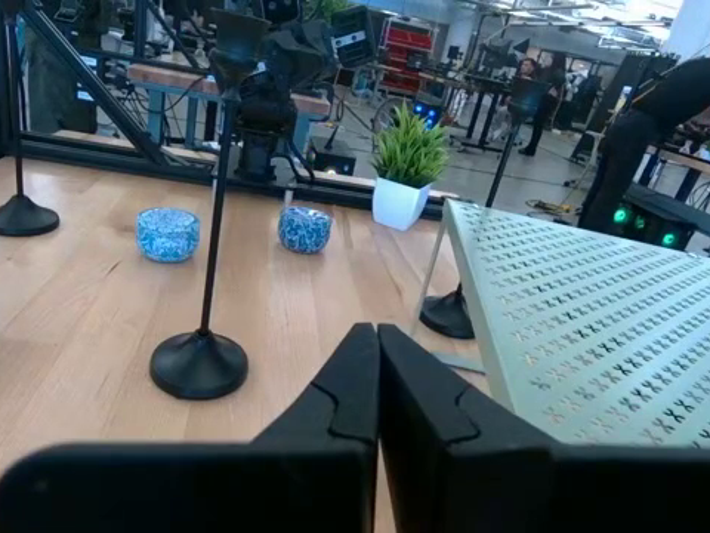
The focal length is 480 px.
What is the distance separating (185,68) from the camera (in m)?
1.935

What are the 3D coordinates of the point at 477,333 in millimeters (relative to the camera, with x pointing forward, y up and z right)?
(209, -29, 52)

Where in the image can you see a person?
(663, 105)

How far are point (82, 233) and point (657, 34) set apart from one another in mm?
5260

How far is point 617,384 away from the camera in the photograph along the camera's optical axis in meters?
0.178

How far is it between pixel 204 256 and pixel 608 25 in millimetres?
5033

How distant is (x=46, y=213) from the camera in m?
0.492

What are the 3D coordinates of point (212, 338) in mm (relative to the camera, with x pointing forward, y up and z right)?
(338, -51, -102)

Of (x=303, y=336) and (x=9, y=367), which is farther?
(x=303, y=336)

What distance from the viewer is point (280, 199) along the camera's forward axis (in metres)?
0.722

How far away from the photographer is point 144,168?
0.687 m

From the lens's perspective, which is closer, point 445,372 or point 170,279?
point 445,372

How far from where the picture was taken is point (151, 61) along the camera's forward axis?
6.372 feet

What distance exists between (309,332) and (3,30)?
58.2 centimetres

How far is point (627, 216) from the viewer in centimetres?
332.8

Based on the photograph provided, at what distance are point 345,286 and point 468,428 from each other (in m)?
0.447

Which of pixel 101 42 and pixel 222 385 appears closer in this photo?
pixel 222 385

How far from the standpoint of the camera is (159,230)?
1.486ft
